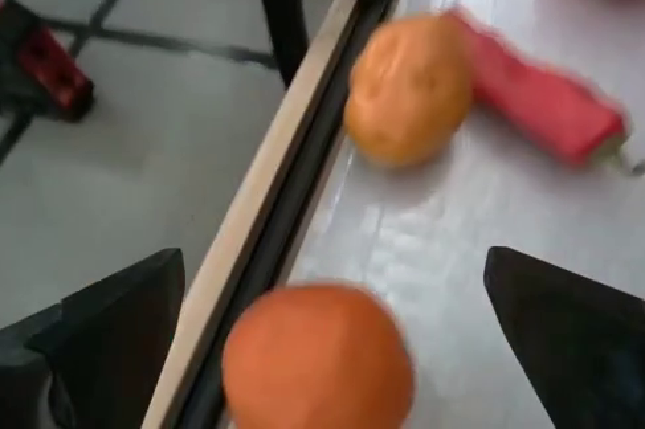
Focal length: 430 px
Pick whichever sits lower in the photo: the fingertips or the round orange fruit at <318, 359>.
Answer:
the round orange fruit at <318, 359>
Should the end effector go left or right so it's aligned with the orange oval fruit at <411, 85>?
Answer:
right
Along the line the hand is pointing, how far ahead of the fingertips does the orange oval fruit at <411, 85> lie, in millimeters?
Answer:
123
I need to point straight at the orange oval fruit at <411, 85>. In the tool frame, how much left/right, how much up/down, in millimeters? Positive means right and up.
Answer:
47, 34
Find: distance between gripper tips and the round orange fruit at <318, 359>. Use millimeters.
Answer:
58
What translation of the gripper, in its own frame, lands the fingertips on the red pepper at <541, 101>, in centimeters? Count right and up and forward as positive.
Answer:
11.9, 2.5, 13.3
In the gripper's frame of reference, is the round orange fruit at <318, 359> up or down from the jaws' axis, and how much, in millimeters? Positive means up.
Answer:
-51
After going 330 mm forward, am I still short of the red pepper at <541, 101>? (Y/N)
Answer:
N
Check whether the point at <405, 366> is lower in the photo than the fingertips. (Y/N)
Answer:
Y
